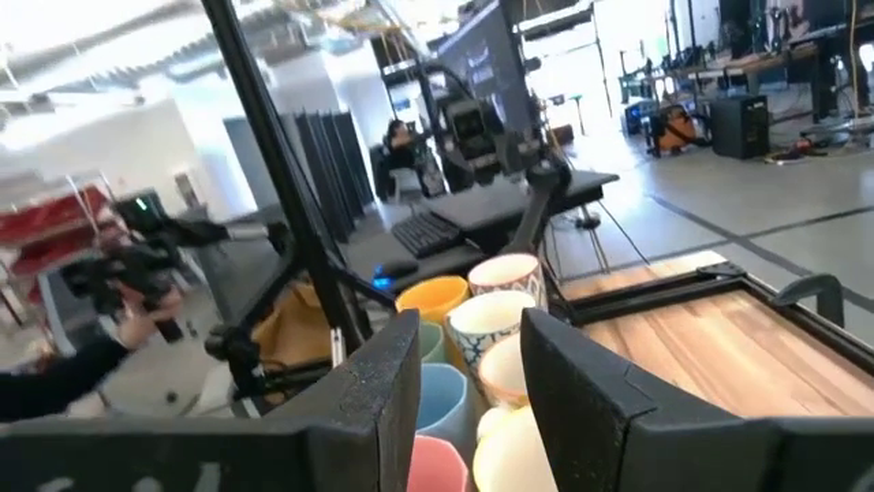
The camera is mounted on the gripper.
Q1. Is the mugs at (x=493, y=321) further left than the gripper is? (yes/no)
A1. no

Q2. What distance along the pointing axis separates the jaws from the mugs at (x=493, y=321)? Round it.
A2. 0.25 metres

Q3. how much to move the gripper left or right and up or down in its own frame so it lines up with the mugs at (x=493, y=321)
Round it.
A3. right 0.04 metres and down 0.14 metres

